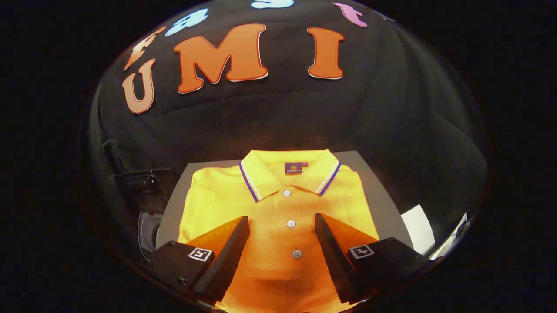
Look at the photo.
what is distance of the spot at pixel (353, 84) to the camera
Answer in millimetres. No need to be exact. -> 559 millimetres
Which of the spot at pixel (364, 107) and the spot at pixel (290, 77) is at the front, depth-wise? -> the spot at pixel (290, 77)
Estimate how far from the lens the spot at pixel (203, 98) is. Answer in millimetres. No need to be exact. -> 529 millimetres
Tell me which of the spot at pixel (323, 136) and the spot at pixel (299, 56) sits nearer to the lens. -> the spot at pixel (299, 56)
